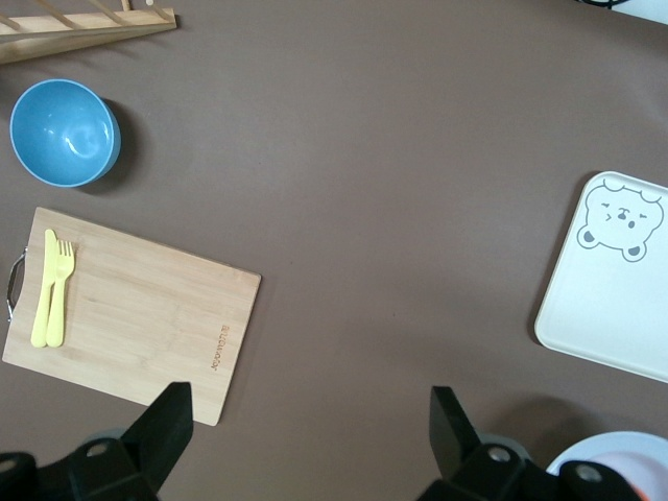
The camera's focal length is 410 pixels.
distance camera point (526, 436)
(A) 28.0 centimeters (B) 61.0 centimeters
B
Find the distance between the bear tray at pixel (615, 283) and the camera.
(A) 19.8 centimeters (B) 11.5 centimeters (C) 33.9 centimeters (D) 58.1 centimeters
D
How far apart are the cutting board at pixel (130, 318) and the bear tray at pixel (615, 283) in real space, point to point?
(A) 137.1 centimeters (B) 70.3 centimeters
B
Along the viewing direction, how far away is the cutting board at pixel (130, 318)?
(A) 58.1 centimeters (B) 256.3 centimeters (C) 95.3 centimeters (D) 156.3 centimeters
A
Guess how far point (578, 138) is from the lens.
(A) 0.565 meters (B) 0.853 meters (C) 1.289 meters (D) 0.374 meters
A
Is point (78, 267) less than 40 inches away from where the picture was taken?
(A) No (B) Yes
B
